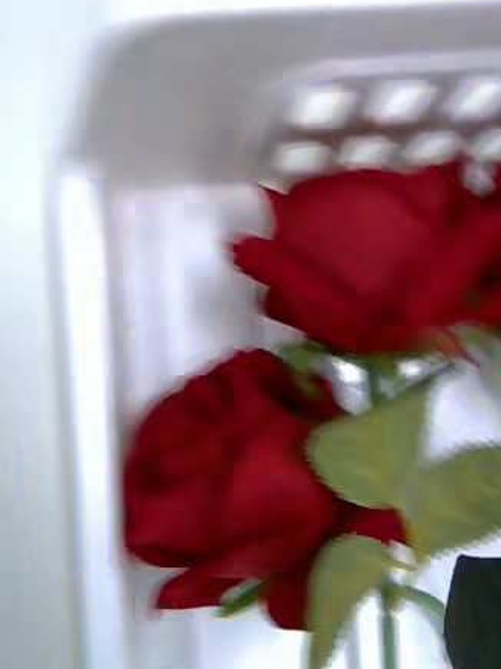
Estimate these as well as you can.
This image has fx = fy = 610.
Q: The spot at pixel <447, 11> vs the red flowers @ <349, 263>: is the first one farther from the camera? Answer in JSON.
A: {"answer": false}
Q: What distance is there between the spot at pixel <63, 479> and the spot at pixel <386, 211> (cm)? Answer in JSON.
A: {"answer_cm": 16}
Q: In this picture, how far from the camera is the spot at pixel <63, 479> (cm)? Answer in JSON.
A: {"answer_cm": 24}
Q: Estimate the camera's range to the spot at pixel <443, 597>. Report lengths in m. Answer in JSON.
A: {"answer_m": 0.25}
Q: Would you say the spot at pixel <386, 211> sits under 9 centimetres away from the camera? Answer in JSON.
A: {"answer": false}
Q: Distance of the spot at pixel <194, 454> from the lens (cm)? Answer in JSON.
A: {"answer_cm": 19}
